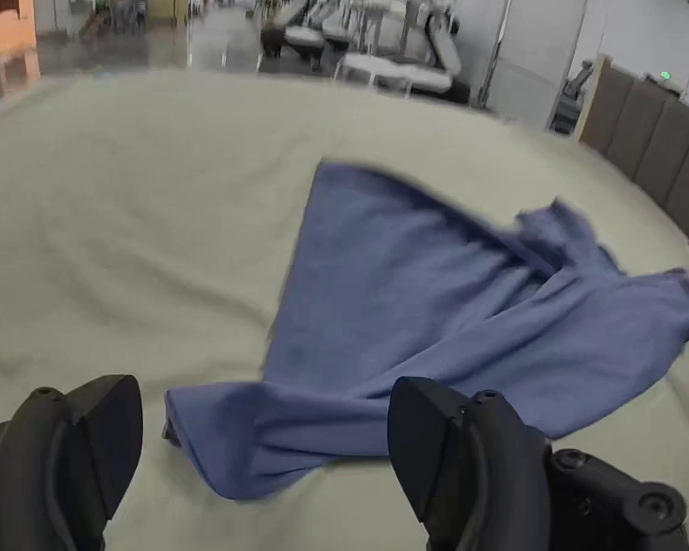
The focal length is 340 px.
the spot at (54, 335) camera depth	186 millimetres
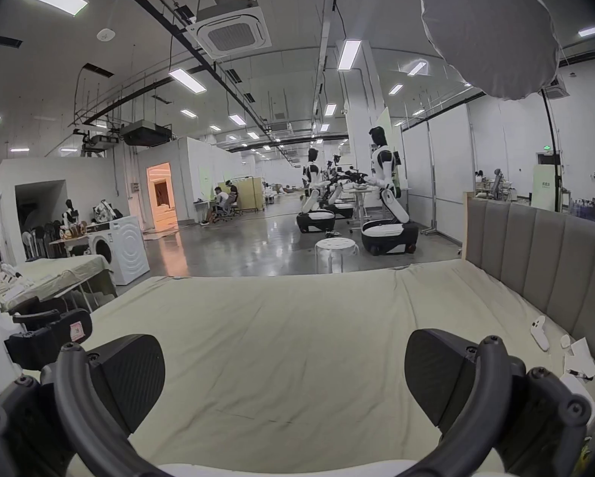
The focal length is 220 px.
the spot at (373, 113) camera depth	5319 millimetres
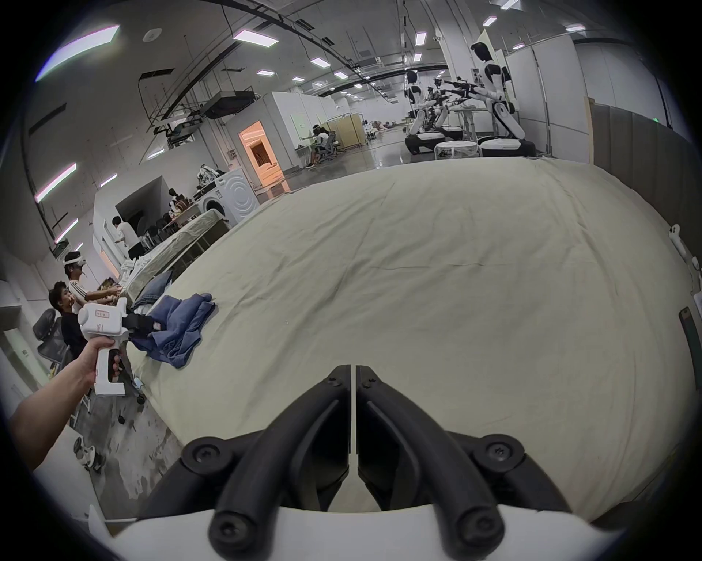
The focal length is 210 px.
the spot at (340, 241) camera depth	433 millimetres
